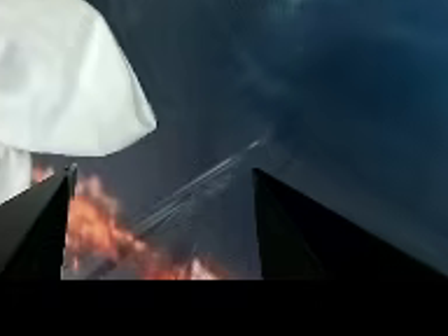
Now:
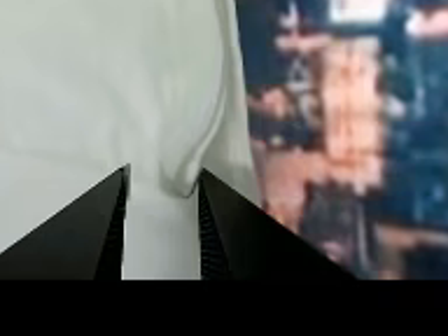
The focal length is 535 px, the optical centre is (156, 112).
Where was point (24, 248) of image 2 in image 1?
on the gripper
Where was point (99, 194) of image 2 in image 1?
on the gripper
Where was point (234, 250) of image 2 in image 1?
on the gripper
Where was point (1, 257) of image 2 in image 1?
on the gripper
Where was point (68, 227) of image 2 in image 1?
on the gripper
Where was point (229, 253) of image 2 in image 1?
on the gripper
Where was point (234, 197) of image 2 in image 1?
on the gripper
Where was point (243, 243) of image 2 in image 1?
on the gripper
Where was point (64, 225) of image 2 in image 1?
on the gripper
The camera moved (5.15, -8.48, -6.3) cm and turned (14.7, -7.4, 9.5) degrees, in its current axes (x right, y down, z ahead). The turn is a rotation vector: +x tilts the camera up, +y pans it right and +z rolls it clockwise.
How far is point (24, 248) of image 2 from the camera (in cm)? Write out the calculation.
Match in image 1: it moves with the camera, so can't triangulate
Estimated depth ≈ 13.0 cm
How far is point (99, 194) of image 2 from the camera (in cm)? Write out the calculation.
Match in image 1: it moves with the camera, so can't triangulate
Estimated depth ≈ 16.7 cm
